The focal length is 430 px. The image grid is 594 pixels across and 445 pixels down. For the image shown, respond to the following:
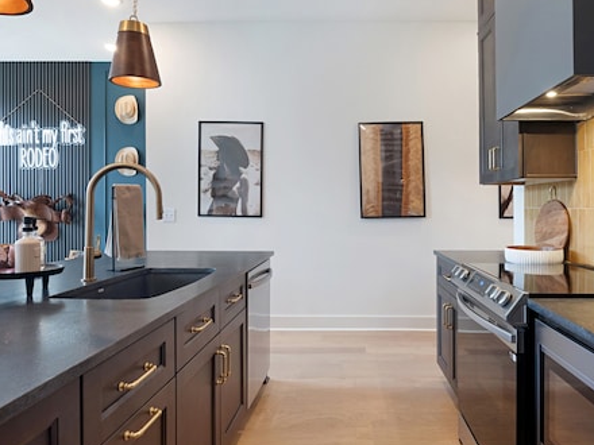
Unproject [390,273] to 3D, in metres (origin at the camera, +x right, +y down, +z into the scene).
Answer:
(0.91, 0.48, 4.09)

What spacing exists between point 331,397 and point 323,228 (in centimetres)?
178

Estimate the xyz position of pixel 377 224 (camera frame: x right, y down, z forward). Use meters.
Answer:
(0.78, 0.02, 4.10)

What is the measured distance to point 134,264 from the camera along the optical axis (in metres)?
2.23

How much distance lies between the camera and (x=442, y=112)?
13.1 feet

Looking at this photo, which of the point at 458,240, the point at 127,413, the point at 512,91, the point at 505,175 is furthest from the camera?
the point at 458,240

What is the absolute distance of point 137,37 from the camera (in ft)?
7.36

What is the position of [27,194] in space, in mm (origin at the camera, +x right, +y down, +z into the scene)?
(-3158, -336, 5534)

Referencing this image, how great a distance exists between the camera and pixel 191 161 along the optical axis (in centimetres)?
431

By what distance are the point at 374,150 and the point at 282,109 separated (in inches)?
38.3

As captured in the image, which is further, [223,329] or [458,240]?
[458,240]

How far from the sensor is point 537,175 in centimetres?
205

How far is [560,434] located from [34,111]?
611 cm

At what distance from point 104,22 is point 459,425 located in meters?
4.47

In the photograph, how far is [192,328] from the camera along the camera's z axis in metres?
1.50

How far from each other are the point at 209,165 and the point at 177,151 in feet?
1.15

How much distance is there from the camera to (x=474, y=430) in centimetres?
182

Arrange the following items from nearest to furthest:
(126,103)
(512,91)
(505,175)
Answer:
1. (512,91)
2. (505,175)
3. (126,103)

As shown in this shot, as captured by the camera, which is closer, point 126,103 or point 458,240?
point 458,240

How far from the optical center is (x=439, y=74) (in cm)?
398

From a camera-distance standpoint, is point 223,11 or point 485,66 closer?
point 485,66

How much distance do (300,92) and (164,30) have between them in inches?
56.8

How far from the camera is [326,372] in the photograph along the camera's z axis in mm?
3114
